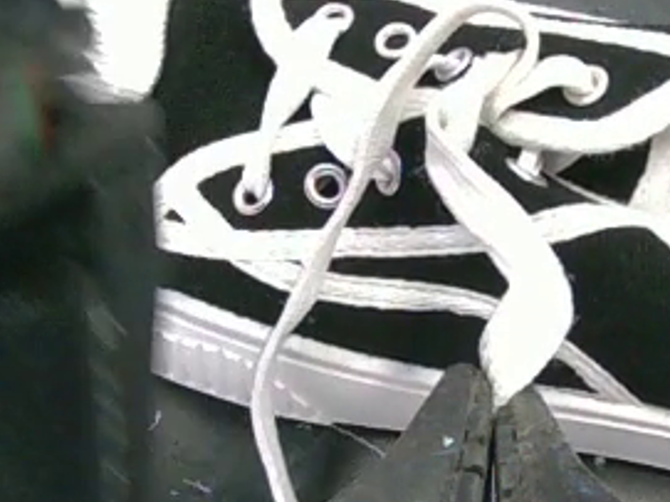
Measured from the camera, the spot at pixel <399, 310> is 0.200 m away.
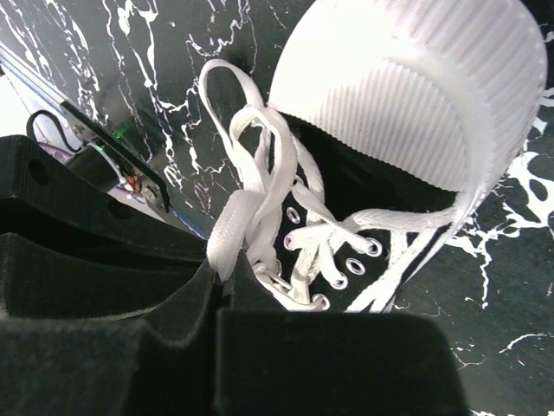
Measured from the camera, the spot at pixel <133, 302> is 0.121 m away.
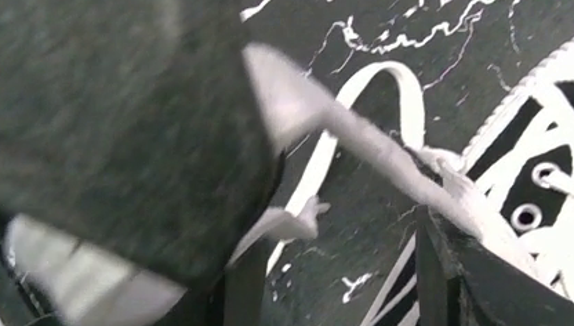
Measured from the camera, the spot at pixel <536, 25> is 0.223 m away.
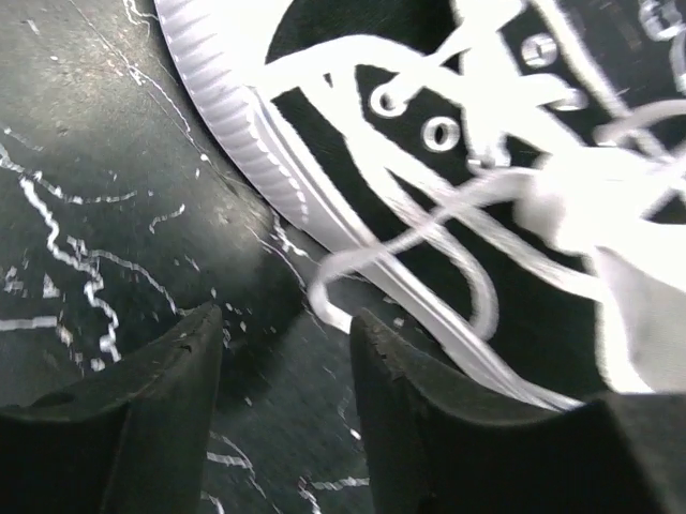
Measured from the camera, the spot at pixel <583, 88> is 0.216 m away.
